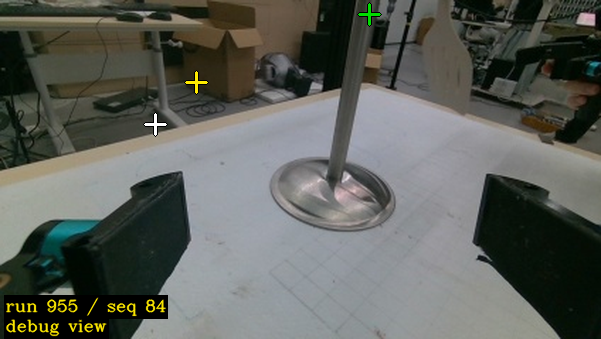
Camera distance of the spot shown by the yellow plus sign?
236.7 cm
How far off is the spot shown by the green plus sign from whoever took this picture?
27.3 cm
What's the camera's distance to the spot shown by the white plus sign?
184.4 cm
